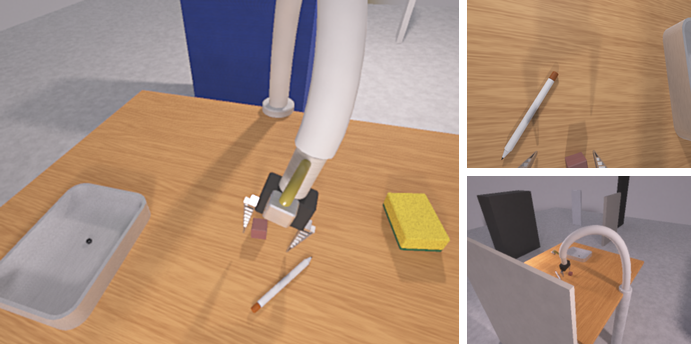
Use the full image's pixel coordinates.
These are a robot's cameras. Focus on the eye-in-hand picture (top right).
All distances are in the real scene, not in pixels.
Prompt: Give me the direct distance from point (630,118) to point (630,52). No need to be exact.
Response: Roughly 0.13 m

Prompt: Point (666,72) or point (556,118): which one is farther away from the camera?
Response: Point (666,72)

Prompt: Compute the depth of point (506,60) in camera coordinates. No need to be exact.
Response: Roughly 0.17 m

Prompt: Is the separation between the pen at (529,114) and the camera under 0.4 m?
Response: Yes

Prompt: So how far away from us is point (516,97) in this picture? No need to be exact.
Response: Roughly 0.17 m

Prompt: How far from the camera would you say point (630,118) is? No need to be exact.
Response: Roughly 0.22 m

